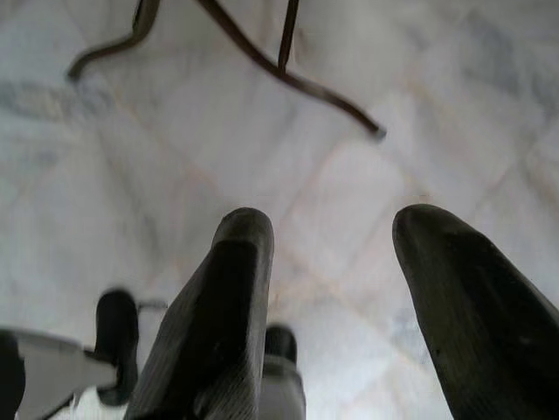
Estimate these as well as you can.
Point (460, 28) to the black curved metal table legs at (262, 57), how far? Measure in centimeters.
Around 53.4 cm
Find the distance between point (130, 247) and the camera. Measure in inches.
Around 26.0 in
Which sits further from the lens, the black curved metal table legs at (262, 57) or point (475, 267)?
The black curved metal table legs at (262, 57)
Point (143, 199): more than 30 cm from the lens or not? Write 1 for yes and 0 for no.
1
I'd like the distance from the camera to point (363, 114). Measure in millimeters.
Around 633 mm
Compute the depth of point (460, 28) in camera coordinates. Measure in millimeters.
Around 792 mm
